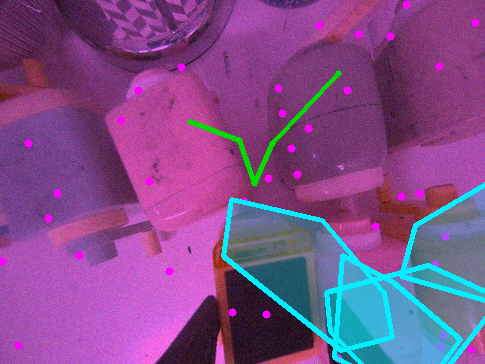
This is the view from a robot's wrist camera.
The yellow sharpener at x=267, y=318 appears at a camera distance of 87 millimetres.
